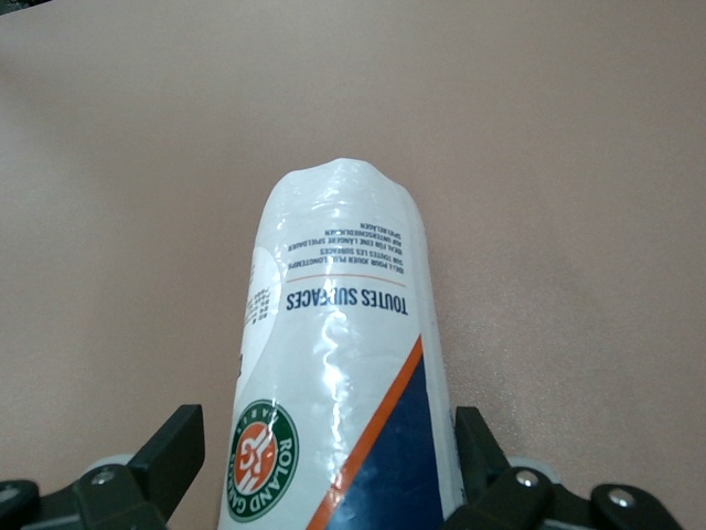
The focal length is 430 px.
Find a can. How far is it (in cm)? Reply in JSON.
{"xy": [342, 433], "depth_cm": 11.6}
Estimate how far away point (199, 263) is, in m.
0.248
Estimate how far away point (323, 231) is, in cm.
15.0
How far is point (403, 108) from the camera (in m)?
0.285
